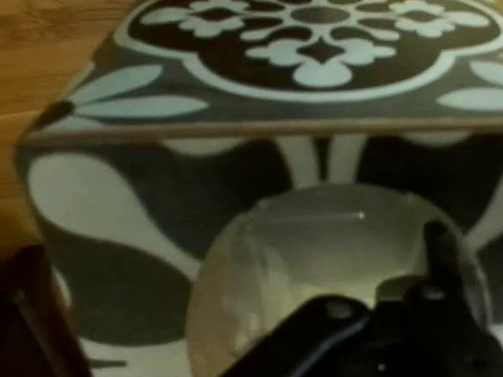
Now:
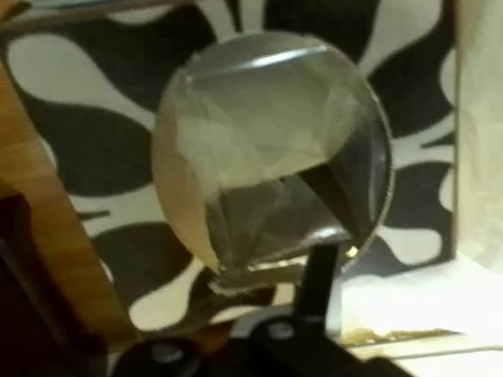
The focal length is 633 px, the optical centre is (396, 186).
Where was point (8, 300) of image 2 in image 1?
[22, 353]
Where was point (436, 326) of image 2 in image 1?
out of view
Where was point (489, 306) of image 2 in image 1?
out of view
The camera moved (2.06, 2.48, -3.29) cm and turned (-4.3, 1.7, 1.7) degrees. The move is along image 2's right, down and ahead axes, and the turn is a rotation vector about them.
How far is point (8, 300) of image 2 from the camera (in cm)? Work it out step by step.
In image 1: (22, 353)
Lens distortion: small
Without the rotation = (22, 353) rotated by (4.3, -1.7, -1.7) degrees = (8, 317)
Shift in y = 317 − 300 = 17 px
Pixels from centre = 317 − 186 = 131 px
Depth = (focal length × move down − pixels from centre × move ahead) / shift = (633 × 2.48 − 131 × (-3.29)) / 17 = (1569.84 − (-430.99)) / 17 = 2000.83 / 17 = 117.7 cm
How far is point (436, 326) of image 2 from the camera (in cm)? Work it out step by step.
In image 1: out of view, so can't triangulate
Estimated depth ≈ 39.7 cm
